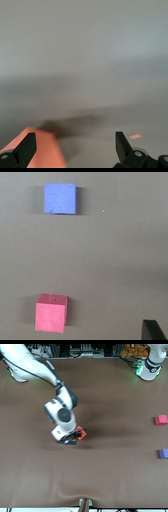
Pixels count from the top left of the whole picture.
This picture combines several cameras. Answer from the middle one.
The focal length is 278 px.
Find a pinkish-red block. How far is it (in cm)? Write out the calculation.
Pixel: (51, 313)
Edge pixels: (49, 331), (52, 294)
Size in pixels = √((52 − 49)² + (331 − 294)²) = 37 px
True size ≈ 7.8 cm
Distance = focal length × true size ÷ size in pixels = 278 × 7.8 ÷ 37 = 58.6 cm
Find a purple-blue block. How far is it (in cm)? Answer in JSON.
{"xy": [60, 198], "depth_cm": 54.5}
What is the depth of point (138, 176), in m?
0.593
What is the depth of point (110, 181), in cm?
59.6
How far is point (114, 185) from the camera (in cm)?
59.6
